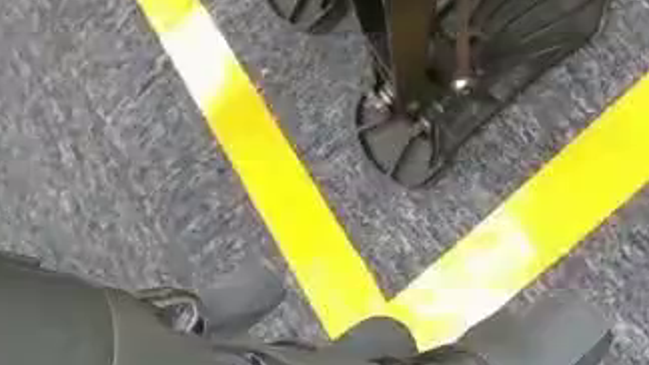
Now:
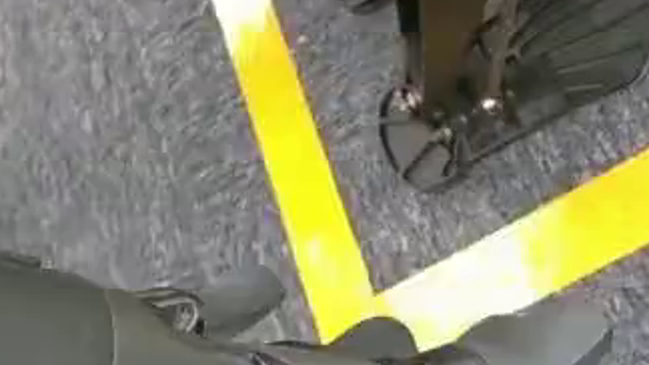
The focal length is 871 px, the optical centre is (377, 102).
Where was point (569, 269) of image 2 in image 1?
[573, 230]
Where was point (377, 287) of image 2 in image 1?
[388, 294]
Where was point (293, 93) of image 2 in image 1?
[266, 126]
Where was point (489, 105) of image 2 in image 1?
[462, 85]
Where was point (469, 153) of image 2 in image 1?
[452, 140]
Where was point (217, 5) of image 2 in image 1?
[174, 58]
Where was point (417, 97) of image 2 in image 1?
[390, 92]
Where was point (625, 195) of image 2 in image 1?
[611, 145]
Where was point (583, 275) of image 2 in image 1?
[588, 232]
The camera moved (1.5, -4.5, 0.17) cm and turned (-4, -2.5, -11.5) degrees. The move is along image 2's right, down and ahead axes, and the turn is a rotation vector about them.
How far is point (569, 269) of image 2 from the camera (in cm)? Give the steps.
Match in image 1: (573, 230)
Lens distortion: small
Corrected for the turn = (573, 230) rotated by (4, 2.5, 11.5) degrees = (588, 210)
Parallax in y = 210 − 269 = -59 px
Pixels from centre = 210 − 102 = 108 px
Depth = (focal length × move down − pixels from centre × move ahead) / parallax = (871 × (-4.5) − 108 × 0.17) / (-59) = (-3919.5 − 18.36) / (-59) = -3937.86 / (-59) = 66.7 cm
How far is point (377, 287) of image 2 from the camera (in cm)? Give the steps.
Match in image 1: (388, 294)
Lens distortion: small
Corrected for the turn = (388, 294) rotated by (4, 2.5, 11.5) degrees = (393, 234)
Parallax in y = 234 − 287 = -53 px
Pixels from centre = 234 − 102 = 132 px
Depth = (focal length × move down − pixels from centre × move ahead) / parallax = (871 × (-4.5) − 132 × 0.17) / (-53) = (-3919.5 − 22.44) / (-53) = -3941.94 / (-53) = 74.4 cm
